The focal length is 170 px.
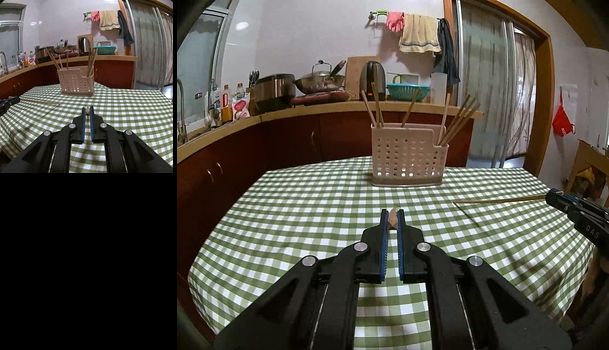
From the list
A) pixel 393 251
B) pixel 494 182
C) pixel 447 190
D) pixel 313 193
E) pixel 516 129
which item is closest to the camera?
pixel 393 251

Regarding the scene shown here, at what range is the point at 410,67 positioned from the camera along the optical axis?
1.075 m

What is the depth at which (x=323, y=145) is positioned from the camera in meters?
0.739

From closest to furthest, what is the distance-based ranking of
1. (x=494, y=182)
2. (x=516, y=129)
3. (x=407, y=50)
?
(x=494, y=182) → (x=407, y=50) → (x=516, y=129)

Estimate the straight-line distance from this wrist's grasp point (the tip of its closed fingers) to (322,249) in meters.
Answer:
0.168

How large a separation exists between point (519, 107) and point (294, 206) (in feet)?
7.436

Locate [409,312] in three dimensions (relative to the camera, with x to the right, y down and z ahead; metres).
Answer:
(0.020, 0.166, 0.146)

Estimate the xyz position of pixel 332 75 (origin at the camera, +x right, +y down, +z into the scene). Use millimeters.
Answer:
(-306, -506, 704)

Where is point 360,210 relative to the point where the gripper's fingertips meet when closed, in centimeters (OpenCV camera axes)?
(-6.5, 3.9, 19.5)

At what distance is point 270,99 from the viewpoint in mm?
696

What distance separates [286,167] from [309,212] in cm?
62.7

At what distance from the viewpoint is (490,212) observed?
12.57 inches

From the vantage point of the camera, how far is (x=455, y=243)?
0.248 metres

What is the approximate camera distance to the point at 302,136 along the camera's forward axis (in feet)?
2.324

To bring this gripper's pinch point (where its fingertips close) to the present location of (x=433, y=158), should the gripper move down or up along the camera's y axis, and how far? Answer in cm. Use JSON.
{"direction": "up", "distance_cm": 7.1}

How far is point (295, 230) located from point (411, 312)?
237mm

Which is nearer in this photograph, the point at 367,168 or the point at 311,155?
the point at 367,168

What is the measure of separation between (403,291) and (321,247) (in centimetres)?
14.3

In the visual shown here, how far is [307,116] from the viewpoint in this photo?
2.205 feet

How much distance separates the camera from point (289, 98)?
81.5 centimetres

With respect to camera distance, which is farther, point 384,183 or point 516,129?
point 516,129

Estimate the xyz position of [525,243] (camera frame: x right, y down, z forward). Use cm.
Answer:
(25.4, 13.3, 22.0)

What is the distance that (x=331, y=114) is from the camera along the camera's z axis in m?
0.678

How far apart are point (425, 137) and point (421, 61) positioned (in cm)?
106.0

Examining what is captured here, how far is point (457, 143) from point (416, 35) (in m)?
0.871

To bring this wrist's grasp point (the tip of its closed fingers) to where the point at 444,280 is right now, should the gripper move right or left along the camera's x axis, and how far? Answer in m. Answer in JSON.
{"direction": "right", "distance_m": 0.021}
